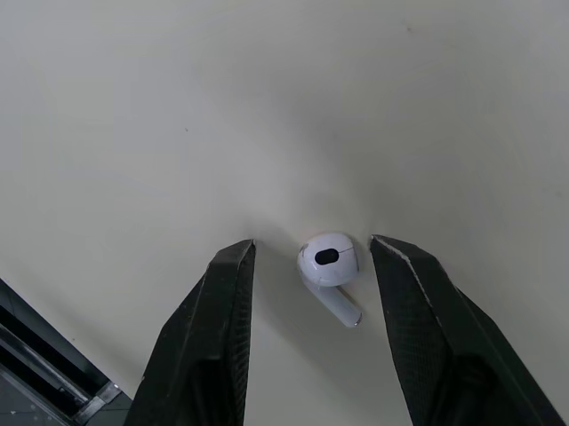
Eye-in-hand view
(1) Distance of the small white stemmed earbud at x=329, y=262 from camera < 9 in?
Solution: yes
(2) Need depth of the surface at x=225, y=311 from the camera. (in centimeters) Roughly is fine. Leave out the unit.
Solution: 7
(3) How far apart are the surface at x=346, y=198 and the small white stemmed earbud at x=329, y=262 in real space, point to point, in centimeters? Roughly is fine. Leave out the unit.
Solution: 2
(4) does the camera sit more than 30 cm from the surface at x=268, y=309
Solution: no
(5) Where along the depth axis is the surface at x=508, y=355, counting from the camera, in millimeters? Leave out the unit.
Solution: 60
